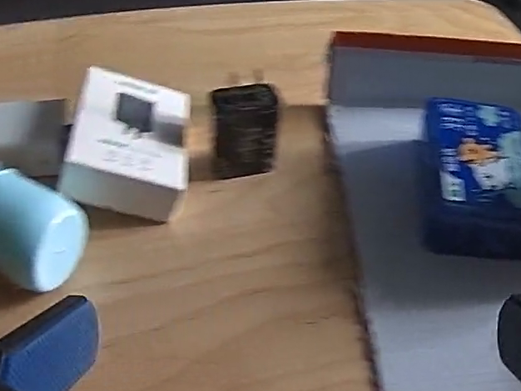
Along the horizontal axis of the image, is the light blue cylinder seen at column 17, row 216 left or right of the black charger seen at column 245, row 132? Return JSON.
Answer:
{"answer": "left"}
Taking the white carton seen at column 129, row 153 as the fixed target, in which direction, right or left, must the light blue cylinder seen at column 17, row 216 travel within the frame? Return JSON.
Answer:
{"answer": "right"}
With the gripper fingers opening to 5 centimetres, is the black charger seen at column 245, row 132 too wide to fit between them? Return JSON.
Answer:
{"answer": false}
